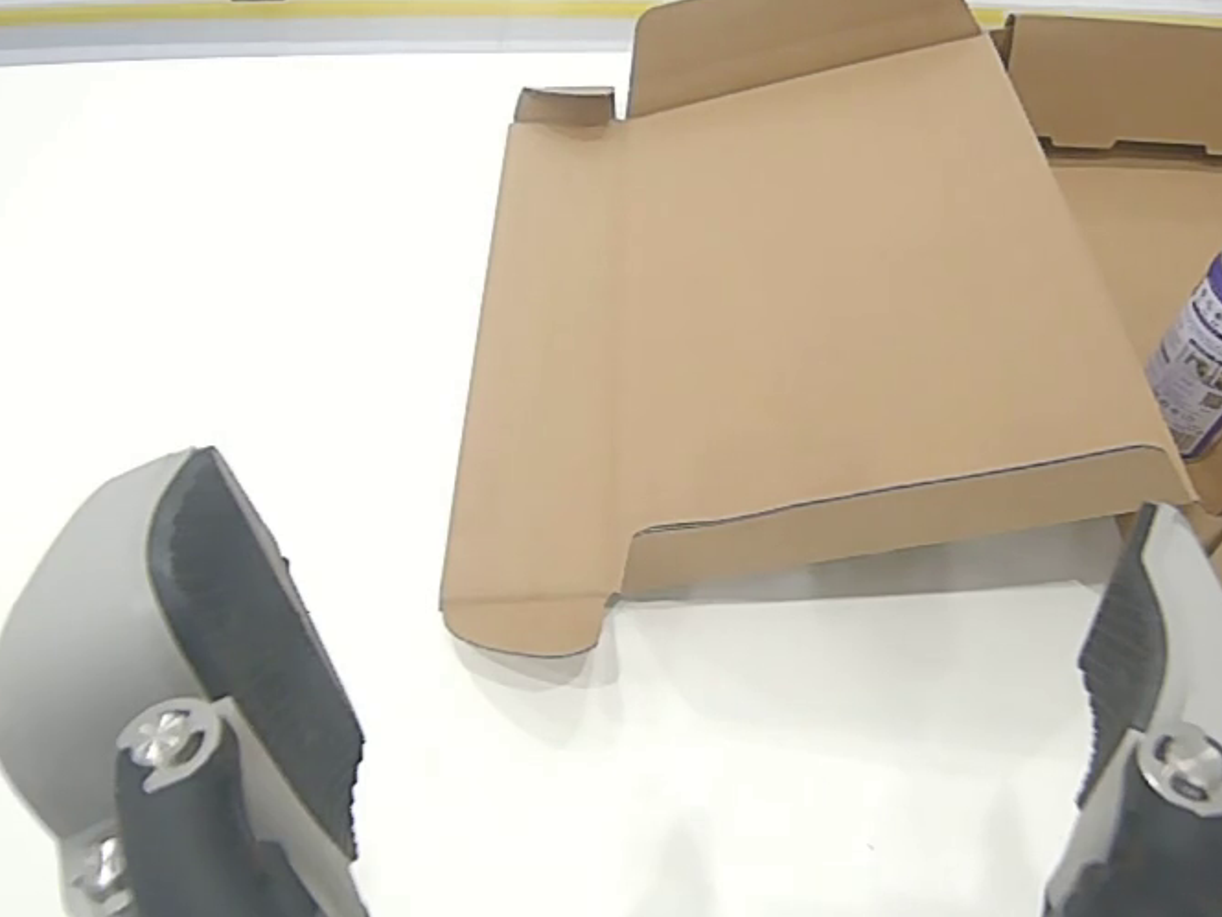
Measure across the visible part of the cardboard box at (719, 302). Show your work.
Physical span ≈ 26.8 cm
Endpoints: (474, 364), (1069, 216)
Span in pixels = √((1069 − 474)² + (364 − 216)²) = 613 px
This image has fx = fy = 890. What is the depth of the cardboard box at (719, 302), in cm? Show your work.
Distance = focal length × physical span ÷ span in pixels = 890 × 26.8 ÷ 613 = 38.9 cm
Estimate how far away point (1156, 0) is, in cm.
228.3
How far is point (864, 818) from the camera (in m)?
0.29
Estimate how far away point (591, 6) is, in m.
2.16
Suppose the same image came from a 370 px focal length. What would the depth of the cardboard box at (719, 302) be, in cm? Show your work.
Distance = focal length × physical span ÷ span in pixels = 370 × 26.8 ÷ 613 = 16.2 cm
